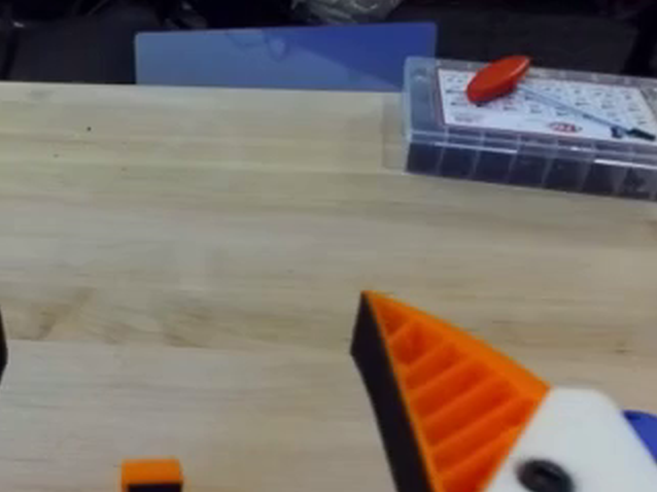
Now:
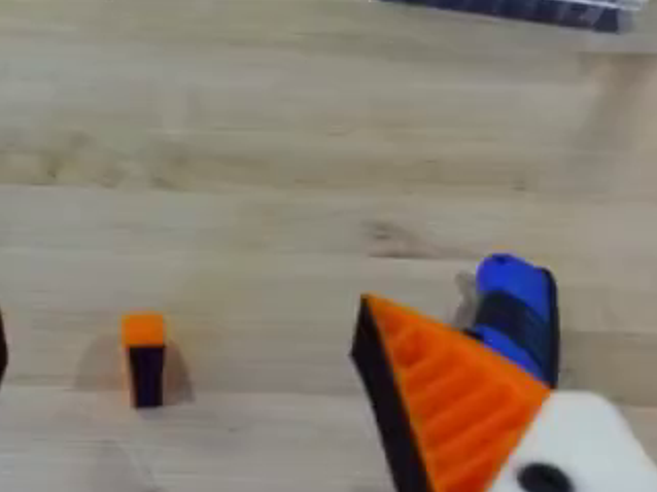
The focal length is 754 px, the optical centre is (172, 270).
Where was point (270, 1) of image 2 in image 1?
[296, 173]
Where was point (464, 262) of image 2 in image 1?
hidden
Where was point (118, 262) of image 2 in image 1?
[121, 426]
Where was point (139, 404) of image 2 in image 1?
out of view
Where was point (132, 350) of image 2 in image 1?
[134, 490]
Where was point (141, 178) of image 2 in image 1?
[152, 333]
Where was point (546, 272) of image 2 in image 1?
out of view
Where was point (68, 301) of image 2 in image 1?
[53, 473]
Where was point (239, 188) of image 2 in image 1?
[273, 346]
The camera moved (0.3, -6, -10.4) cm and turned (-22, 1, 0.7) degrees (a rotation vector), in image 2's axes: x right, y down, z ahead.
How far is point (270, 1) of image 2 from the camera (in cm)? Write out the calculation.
Same point in image 1: (296, 173)
Lens distortion: small
Corrected for the turn = (296, 173) rotated by (22, -1, -0.7) degrees = (295, -155)
Shift in y = -155 - 1 = -156 px
Pixels from centre = -155 - 270 = -425 px
Depth = (focal length × move down - pixels from centre × move ahead) / shift = (754 × (-6) - (-425) × (-10.4)) / (-156) = (-4524 - 4420) / (-156) = -8944 / (-156) = 57.3 cm
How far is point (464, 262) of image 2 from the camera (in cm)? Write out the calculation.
Same point in image 1: hidden, so can't triangulate
Estimated depth ≈ 47.1 cm
